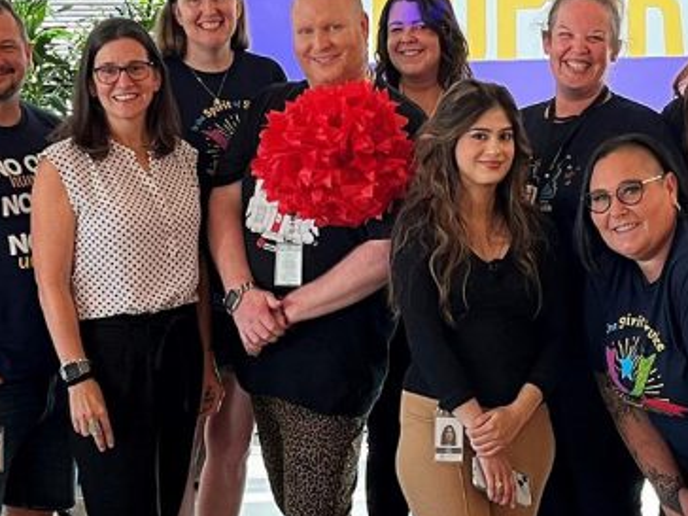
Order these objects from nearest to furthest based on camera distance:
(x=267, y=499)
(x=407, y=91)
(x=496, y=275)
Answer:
(x=496, y=275)
(x=407, y=91)
(x=267, y=499)

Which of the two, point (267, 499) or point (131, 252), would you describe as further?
point (267, 499)

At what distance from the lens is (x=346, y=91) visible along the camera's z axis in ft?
10.8

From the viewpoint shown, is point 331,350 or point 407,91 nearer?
point 331,350

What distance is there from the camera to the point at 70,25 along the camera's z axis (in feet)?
25.0

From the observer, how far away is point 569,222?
3232 millimetres

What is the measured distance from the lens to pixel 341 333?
3420 millimetres

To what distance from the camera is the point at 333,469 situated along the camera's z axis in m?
3.42

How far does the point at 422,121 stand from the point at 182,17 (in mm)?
803

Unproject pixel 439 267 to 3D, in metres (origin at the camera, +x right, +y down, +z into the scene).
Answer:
(0.19, 0.02, 2.99)

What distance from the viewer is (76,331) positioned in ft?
10.6

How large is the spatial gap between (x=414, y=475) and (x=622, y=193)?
69 centimetres

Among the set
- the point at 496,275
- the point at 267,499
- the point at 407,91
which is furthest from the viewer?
the point at 267,499

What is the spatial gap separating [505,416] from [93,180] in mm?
1009

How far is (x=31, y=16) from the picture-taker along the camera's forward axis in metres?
6.36

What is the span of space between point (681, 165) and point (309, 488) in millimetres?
1104

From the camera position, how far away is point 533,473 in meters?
3.06

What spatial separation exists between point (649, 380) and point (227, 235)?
102cm

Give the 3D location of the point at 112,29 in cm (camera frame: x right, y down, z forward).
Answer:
(-50, -49, 331)

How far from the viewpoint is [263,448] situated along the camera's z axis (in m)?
3.59

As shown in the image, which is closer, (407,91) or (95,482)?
(95,482)

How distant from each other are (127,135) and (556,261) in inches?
38.6

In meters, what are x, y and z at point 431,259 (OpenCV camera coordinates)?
(0.17, 0.00, 2.99)
